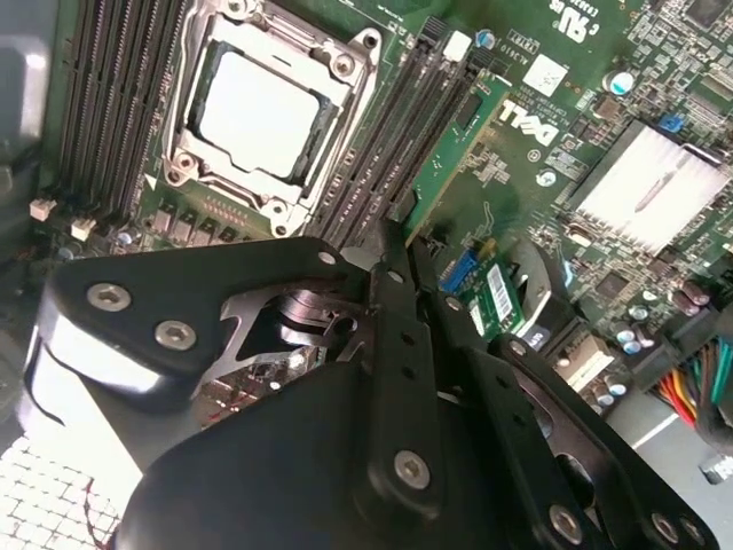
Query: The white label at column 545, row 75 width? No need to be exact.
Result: Around 13 millimeters
